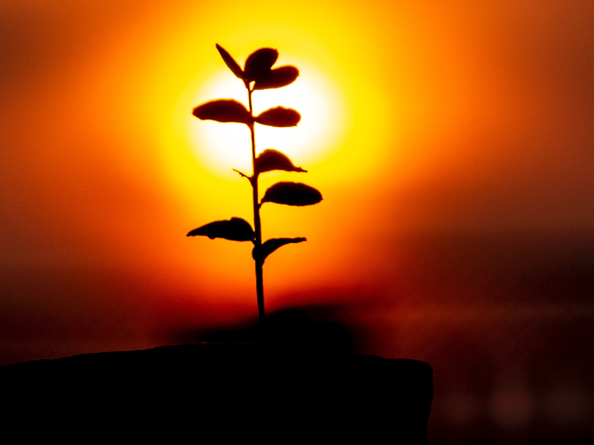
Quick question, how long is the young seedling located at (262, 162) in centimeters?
7.9
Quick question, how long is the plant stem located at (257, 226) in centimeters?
7.1
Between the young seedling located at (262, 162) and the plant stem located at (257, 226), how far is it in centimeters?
1.9
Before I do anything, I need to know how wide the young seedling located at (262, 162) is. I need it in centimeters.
3.5
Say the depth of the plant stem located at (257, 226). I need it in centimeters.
42.8
